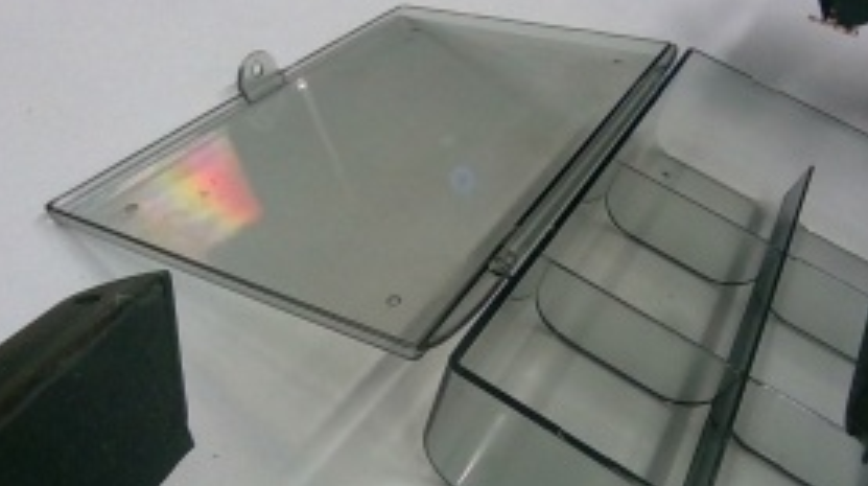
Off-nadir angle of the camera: 45°
